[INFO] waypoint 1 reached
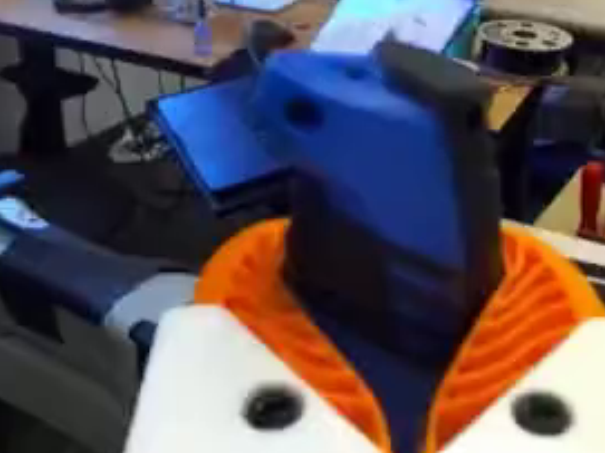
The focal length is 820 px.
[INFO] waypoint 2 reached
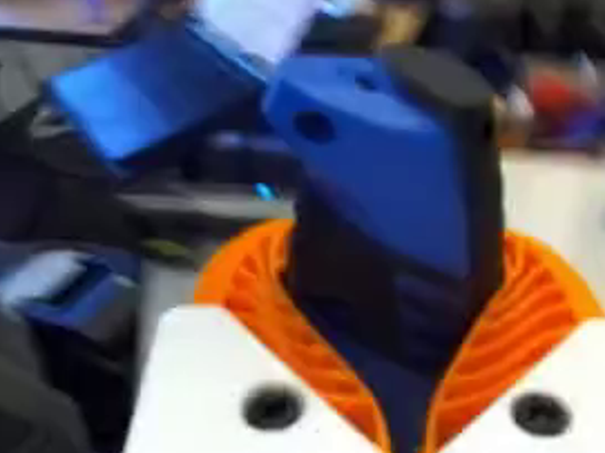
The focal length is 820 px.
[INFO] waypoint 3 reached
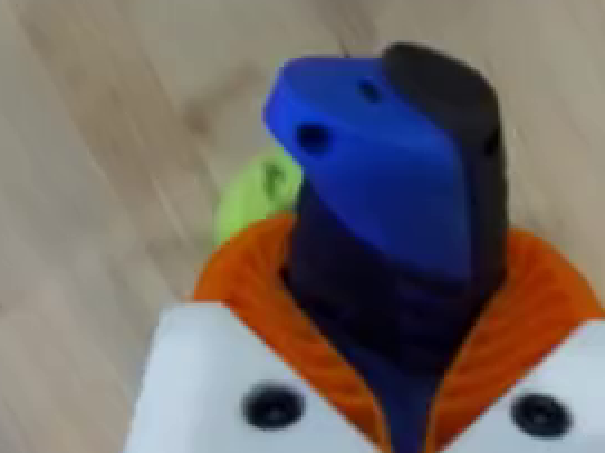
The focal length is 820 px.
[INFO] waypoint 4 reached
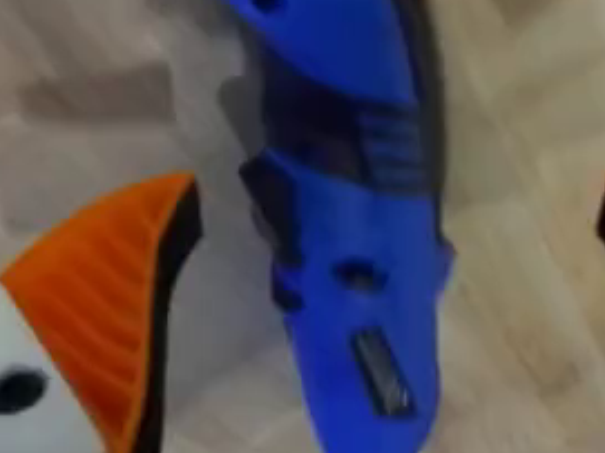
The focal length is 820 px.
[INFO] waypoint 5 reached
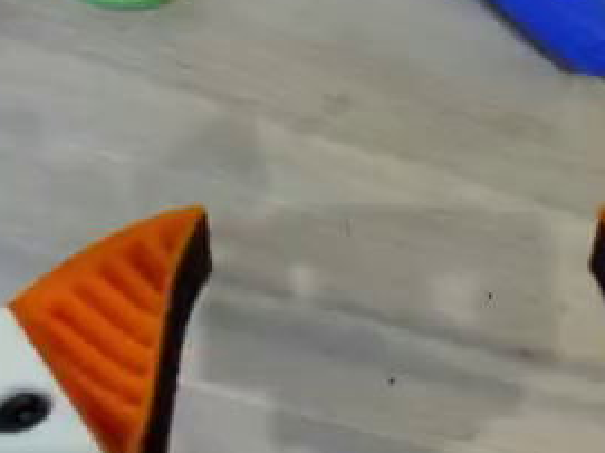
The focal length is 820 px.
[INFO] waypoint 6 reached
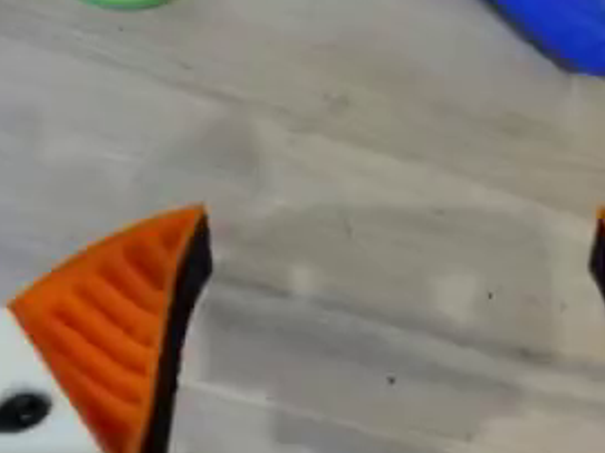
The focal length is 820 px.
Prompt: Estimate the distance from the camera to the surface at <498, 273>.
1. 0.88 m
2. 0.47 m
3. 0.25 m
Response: 2

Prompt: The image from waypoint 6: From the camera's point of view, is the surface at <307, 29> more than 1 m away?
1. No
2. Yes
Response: 1

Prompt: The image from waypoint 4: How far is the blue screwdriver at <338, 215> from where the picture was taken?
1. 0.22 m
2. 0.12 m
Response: 1

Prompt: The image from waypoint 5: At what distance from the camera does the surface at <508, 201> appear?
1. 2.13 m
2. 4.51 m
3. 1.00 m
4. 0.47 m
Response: 4

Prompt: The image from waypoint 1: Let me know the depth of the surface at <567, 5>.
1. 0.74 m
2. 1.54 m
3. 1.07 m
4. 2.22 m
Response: 4

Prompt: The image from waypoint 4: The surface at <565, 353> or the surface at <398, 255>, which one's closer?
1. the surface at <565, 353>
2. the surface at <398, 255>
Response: 2

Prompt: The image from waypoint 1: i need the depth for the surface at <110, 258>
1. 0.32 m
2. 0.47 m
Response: 2

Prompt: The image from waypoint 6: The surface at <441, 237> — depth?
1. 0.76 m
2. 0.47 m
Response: 2

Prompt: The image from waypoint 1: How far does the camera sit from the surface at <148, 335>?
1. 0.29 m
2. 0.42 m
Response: 2

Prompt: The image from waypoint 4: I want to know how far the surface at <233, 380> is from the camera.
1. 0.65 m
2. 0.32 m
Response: 2

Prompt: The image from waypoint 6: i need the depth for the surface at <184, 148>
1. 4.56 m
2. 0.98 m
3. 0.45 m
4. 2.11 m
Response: 3

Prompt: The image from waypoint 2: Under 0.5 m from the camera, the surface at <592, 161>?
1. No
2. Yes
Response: 1

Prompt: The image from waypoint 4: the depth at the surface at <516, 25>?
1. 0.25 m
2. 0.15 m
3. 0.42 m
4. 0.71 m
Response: 1

